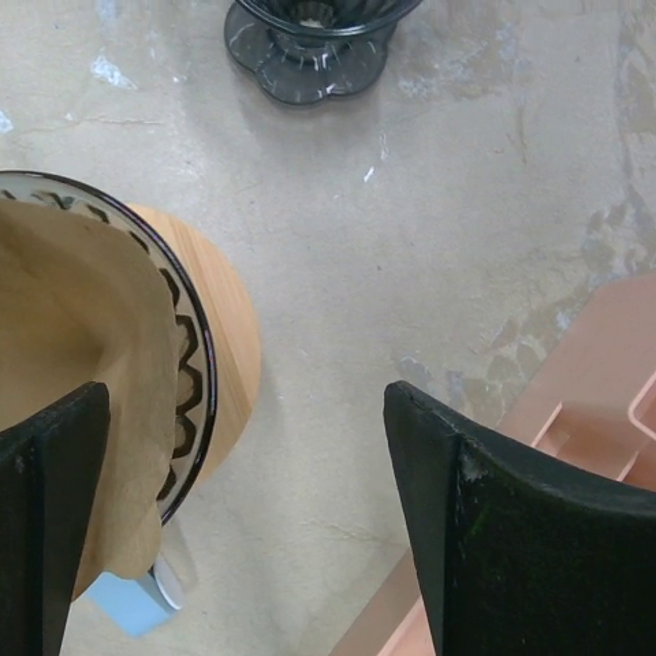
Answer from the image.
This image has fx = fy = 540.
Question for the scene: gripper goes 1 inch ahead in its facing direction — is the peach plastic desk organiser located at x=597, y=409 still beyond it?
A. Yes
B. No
A. Yes
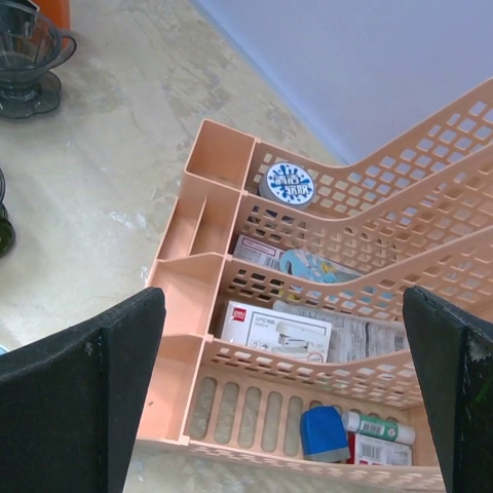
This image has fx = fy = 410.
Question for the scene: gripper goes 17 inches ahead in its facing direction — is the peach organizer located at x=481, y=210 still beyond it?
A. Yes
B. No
B. No
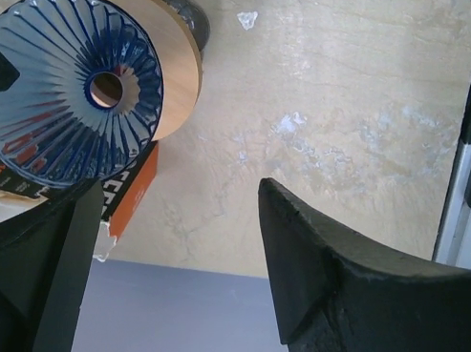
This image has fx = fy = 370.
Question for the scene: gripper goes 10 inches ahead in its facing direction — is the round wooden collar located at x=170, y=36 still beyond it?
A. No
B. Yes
A. No
